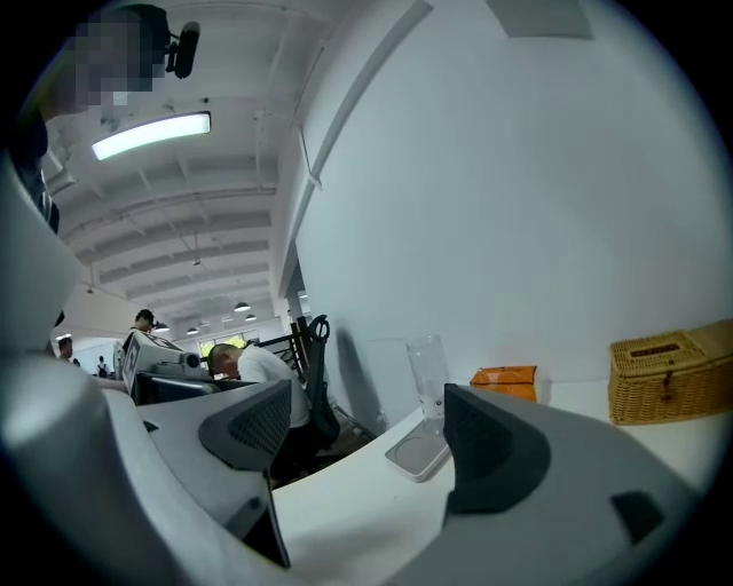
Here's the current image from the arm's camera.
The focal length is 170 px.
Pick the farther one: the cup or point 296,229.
point 296,229
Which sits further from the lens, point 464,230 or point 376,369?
point 376,369
